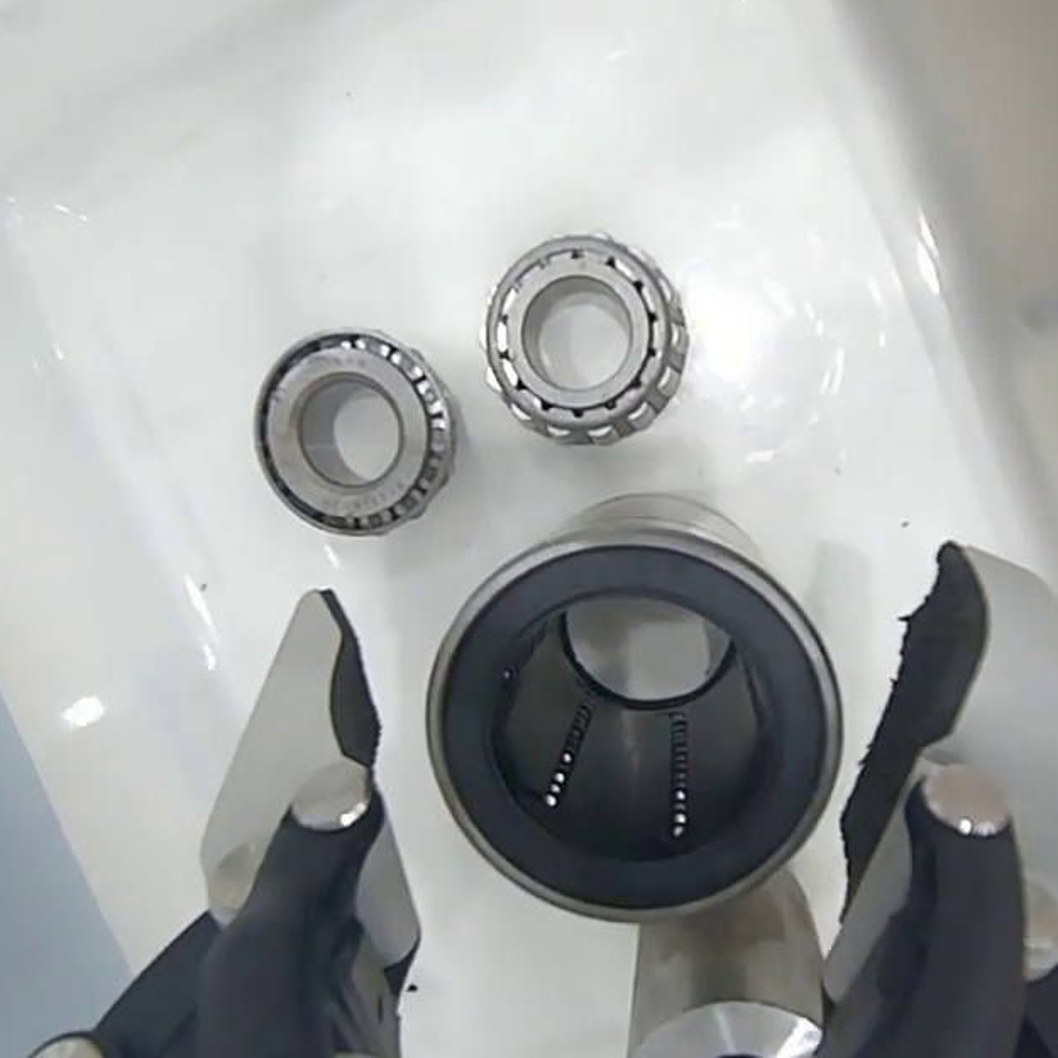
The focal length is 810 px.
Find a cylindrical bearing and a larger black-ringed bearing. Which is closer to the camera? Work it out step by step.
Cylindrical bearing: pixel (593, 273), depth ≈ 13.9 cm
Larger black-ringed bearing: pixel (525, 608), depth ≈ 10.1 cm
Depths: 10.1 < 13.9
Answer: larger black-ringed bearing
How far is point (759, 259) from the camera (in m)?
0.15
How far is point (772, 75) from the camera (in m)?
0.14
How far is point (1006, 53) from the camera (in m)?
0.11
